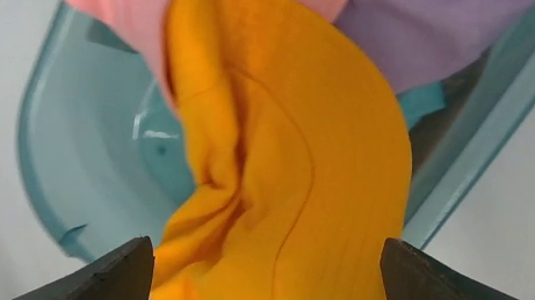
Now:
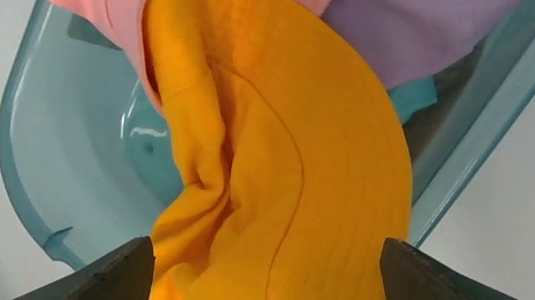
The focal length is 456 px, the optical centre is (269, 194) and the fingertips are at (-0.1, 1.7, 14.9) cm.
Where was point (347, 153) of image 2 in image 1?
[358, 153]
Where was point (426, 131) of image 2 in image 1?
[433, 135]
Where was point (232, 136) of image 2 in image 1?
[245, 137]
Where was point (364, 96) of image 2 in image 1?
[373, 100]
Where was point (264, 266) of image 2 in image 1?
[270, 258]
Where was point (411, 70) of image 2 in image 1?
[419, 75]
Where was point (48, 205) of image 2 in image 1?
[64, 203]
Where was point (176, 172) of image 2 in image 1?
[189, 173]
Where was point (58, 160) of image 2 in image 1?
[74, 160]
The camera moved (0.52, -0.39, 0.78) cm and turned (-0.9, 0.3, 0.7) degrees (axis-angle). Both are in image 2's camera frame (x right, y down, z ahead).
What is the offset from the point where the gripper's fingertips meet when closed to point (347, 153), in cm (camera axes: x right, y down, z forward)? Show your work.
Same point in image 1: (358, 153)
Lens distortion: small
Corrected for the turn = (358, 153) rotated by (0.9, -0.3, -0.7) degrees = (355, 145)
Disparity in x = 355 - 347 = 8 px, too small to triangulate
Estimated depth ≈ 19.4 cm
Right of the camera = (x - centre x) * depth / focal length = (347 - 269) * 19.4 / 456 = 3.3 cm
Down from the camera = (y - centre y) * depth / focal length = (153 - 194) * 19.4 / 456 = -1.7 cm
Offset = (right, down, depth) - fingertips = (3.3, -1.7, 19.4) - (-0.1, 1.7, 14.9) = (3.4, -3.4, 4.5) cm
Between the fingers? no
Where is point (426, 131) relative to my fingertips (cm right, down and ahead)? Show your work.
Same point in image 1: (433, 135)
Lens distortion: small
Corrected for the turn = (433, 135) rotated by (0.9, -0.3, -0.7) degrees = (430, 126)
Disparity in y = 126 - 131 = -5 px, too small to triangulate
Estimated depth ≈ 24.8 cm
Right of the camera = (x - centre x) * depth / focal length = (426 - 269) * 24.8 / 456 = 8.5 cm
Down from the camera = (y - centre y) * depth / focal length = (131 - 194) * 24.8 / 456 = -3.4 cm
Offset = (right, down, depth) - fingertips = (8.5, -3.4, 24.8) - (-0.1, 1.7, 14.9) = (8.6, -5.1, 9.9) cm
Between the fingers? no
